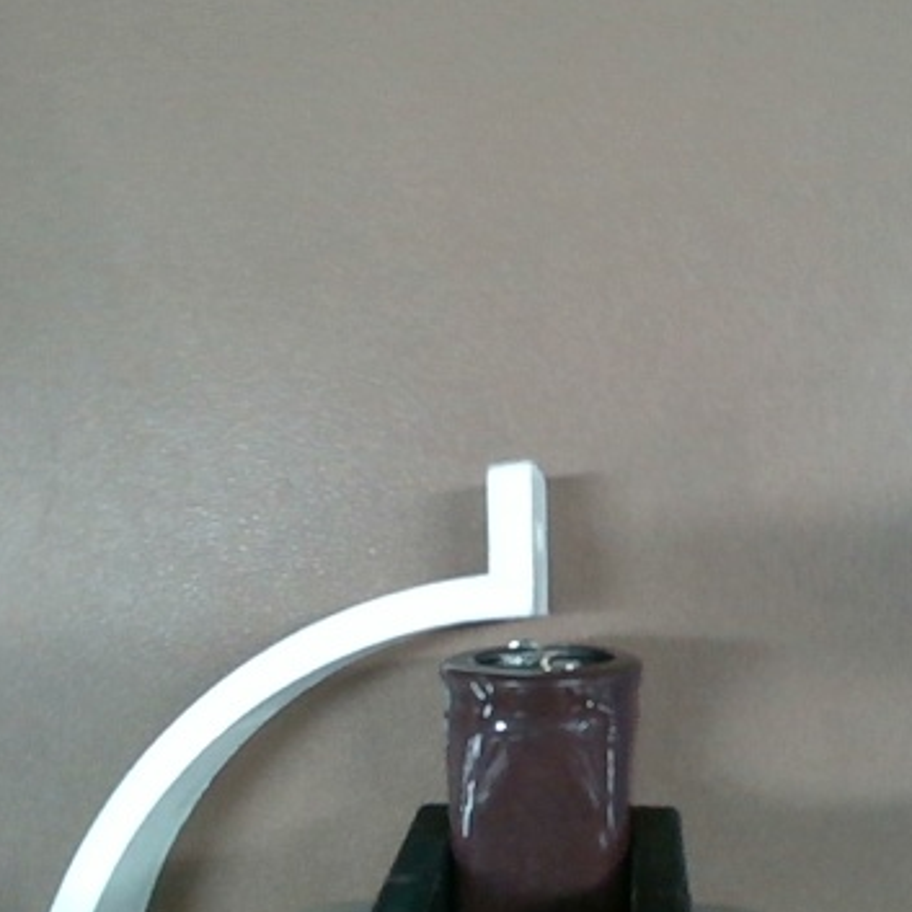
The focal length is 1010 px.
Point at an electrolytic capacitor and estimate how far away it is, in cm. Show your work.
Pixel: (533, 758)
Opposite edges: (456, 875), (626, 875)
Size in pixels = 626 - 456 = 170 px
True size ~ 2.4 cm
Distance from the camera = focal length * true size / size in pixels = 1010 * 2.4 / 170 = 14.3 cm
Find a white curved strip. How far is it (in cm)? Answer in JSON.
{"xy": [264, 716], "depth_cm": 17.3}
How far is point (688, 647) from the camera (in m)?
0.184
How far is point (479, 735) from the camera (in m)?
0.136
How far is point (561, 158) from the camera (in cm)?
18.6
